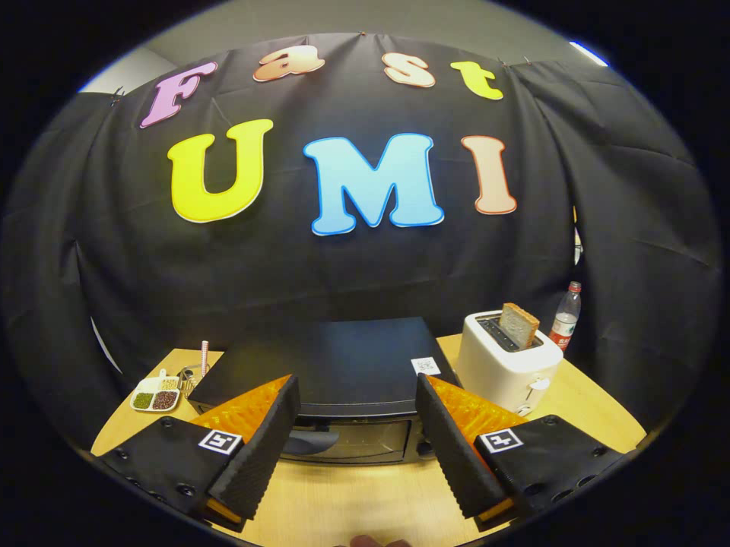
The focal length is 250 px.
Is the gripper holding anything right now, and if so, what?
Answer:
No, its jaws look empty
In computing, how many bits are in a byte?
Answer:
Eight bits
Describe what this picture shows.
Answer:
A fisheye view past two black and orange gripper jaws shows a table with a black oven, a white toaster with a slice of bread, a bottle and a divided dish, in front of a black curtain with colourful letters reading "Fast UMI".
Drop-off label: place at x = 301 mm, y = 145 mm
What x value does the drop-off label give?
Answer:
The label gives an x value of 301 mm.
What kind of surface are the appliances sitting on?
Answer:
A light wooden table
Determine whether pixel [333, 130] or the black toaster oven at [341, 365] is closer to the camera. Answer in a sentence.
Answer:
Looking at pixel [333, 130] and the black toaster oven at [341, 365], the camera sits closer to the black toaster oven at [341, 365].
